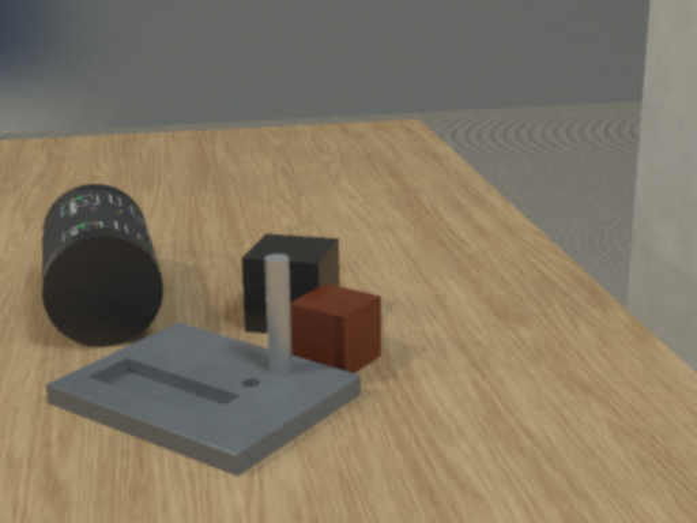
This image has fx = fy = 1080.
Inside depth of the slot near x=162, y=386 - 0.8cm
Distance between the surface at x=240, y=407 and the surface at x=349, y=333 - 7.6cm
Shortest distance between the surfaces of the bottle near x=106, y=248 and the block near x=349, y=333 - 7.9cm
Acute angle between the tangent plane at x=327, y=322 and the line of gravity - 1 deg
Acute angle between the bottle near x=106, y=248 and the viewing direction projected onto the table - 15 deg
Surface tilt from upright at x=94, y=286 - 0 deg
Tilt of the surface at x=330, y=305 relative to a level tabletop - 1 deg
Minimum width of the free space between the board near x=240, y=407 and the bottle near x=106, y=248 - 1.0cm
